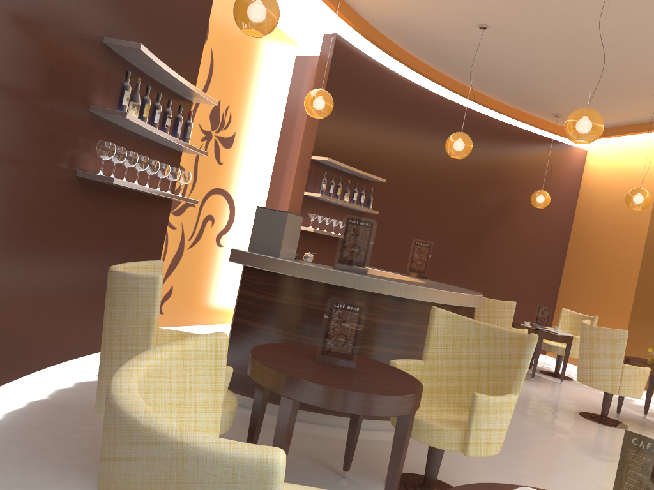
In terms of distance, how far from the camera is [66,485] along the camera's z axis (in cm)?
248

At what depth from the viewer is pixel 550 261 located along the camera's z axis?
9.91 m

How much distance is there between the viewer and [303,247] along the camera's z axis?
7.04 meters

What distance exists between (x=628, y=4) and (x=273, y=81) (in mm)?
3988

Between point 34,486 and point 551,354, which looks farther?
point 551,354

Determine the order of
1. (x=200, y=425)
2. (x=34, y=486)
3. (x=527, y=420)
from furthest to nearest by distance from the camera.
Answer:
(x=527, y=420) > (x=34, y=486) > (x=200, y=425)

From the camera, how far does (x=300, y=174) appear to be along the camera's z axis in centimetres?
695

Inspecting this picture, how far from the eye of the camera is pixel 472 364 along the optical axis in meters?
3.46

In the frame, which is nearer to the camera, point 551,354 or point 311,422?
point 311,422

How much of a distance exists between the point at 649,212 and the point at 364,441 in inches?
273

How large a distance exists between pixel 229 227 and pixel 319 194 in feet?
3.91

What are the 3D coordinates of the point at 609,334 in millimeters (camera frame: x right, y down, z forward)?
(2877, 907, 5766)

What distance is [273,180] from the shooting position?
8014 mm

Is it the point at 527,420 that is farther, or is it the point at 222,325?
the point at 222,325

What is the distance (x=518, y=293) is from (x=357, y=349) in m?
7.55

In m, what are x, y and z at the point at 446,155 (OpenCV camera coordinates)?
(1.85, -1.39, 8.75)

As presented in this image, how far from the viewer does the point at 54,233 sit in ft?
11.4

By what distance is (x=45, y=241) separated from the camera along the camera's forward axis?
3.40m

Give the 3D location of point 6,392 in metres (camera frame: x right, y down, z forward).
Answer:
(-1.94, 0.89, 3.43)

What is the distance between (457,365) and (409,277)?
7.63 feet

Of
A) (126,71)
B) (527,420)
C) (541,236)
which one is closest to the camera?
(126,71)

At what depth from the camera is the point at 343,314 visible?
2839 millimetres

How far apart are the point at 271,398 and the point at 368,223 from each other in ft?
4.72
